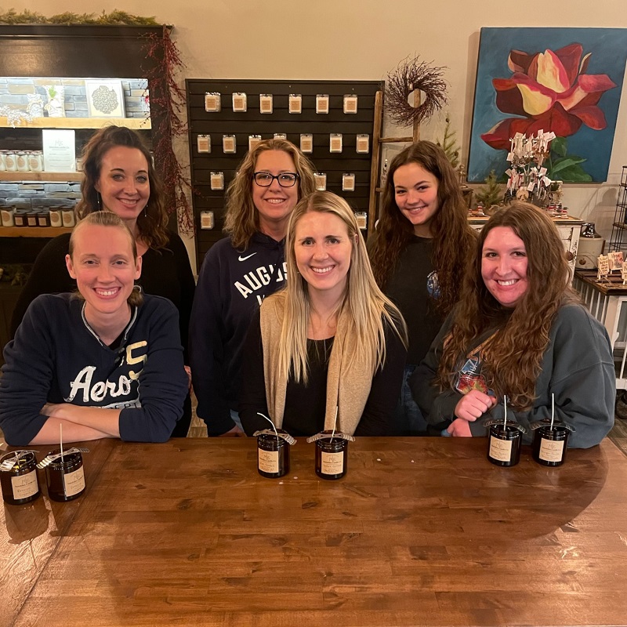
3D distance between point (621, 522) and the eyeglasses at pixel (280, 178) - 4.5 ft
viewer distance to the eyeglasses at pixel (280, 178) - 8.5 ft
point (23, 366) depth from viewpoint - 7.4 ft
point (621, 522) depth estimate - 6.7 ft
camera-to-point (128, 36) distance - 12.7 ft
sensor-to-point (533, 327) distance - 7.4 ft
